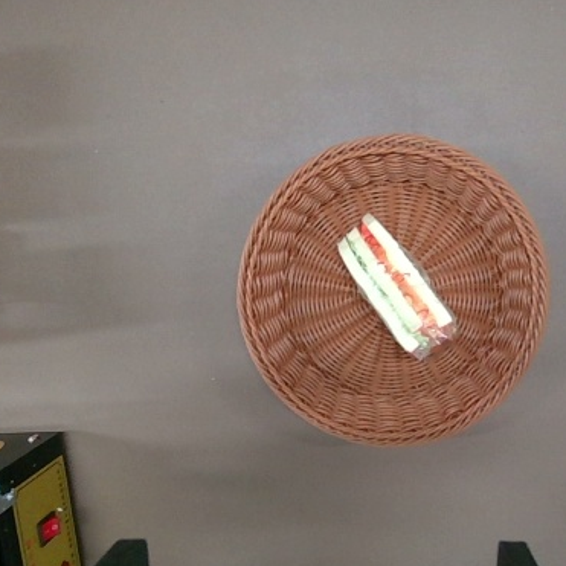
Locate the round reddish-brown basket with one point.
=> <299, 324>
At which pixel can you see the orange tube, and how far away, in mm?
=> Not found.
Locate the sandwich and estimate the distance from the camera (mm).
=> <397, 284>, 517 millimetres
